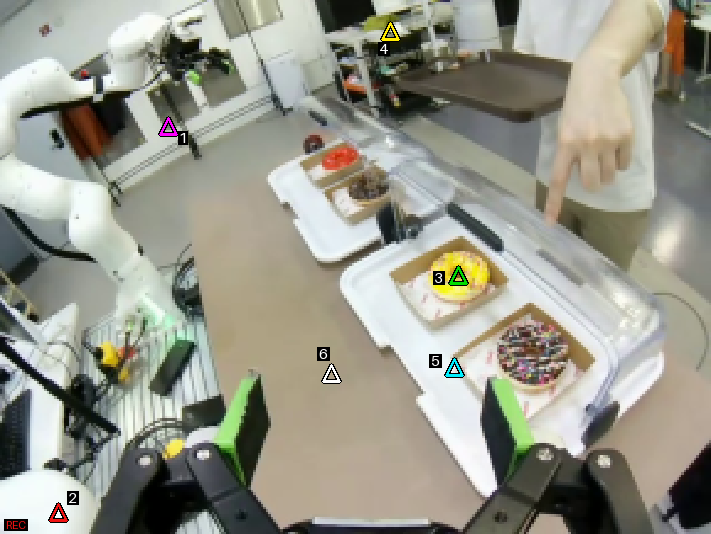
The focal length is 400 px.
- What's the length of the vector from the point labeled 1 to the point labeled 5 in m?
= 4.249
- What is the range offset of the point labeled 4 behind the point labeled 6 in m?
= 2.076
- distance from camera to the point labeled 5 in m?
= 0.525
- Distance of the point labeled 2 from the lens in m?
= 0.276
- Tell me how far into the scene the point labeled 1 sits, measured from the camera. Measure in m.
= 3.764
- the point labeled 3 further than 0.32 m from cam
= yep
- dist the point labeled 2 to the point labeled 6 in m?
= 0.421
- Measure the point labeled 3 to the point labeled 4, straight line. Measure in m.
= 2.759
